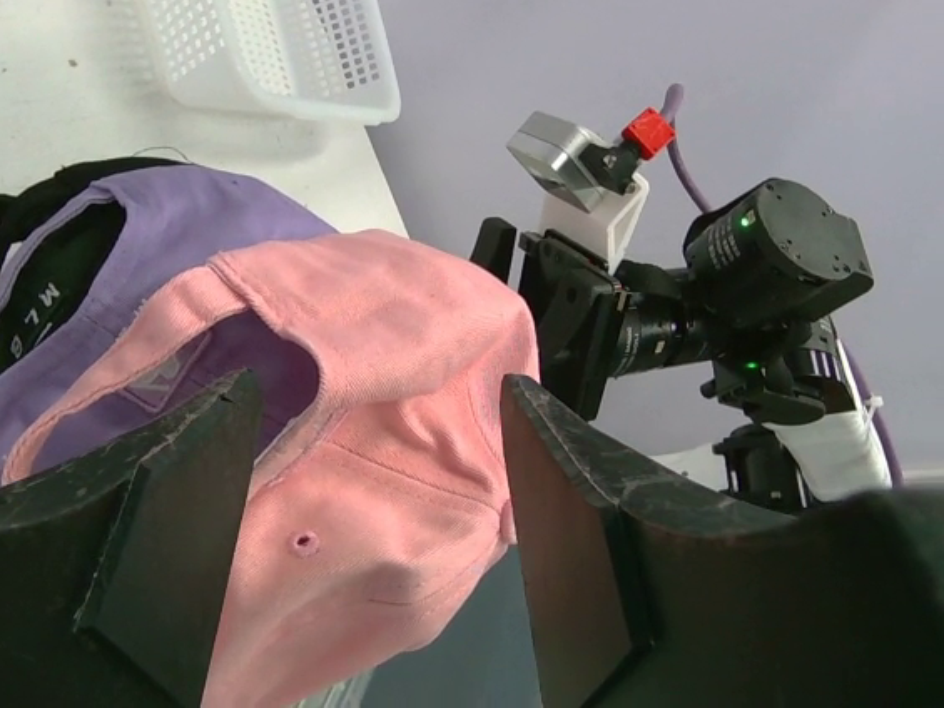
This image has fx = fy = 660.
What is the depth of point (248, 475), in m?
0.139
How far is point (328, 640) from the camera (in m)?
0.195
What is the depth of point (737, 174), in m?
0.761
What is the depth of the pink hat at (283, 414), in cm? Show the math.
Physical span ≈ 12.9 cm
Edge pixels: (168, 285), (457, 608)
Span in pixels = √((457 − 168)² + (608 − 285)²) = 433 px
Distance = focal length × physical span ÷ span in pixels = 660 × 12.9 ÷ 433 = 19.7 cm
